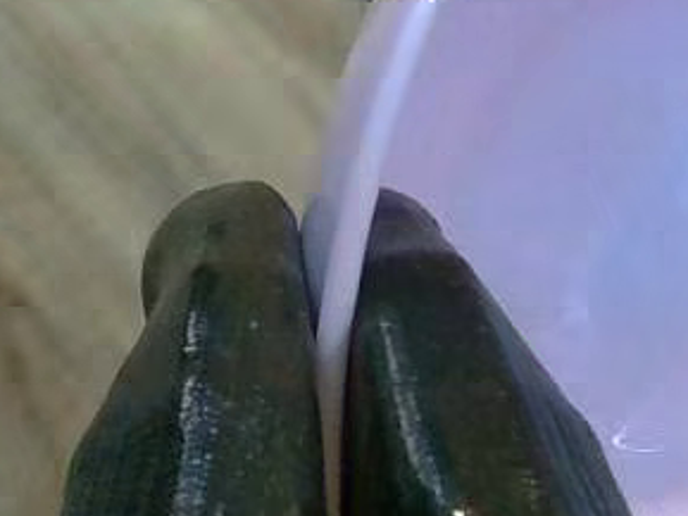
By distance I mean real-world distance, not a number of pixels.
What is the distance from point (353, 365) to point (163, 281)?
0.053 ft

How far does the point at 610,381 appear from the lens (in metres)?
0.130

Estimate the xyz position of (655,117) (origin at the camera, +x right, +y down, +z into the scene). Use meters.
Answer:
(0.038, -0.017, 0.122)

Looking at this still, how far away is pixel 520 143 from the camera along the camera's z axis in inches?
4.43

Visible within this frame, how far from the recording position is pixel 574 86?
11.4 cm

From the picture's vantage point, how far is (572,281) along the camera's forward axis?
0.123 meters

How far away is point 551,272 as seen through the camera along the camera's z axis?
0.120 metres

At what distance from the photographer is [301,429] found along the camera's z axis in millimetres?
63

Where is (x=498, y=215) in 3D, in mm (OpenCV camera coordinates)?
(18, -5, 113)

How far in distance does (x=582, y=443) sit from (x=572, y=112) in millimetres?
60

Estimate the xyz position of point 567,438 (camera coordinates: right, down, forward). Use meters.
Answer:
(0.014, 0.011, 0.064)

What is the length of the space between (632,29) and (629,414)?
0.051 metres

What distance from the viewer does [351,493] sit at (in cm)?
6.7

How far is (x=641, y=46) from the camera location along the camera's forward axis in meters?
0.117

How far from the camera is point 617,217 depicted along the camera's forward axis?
0.125m
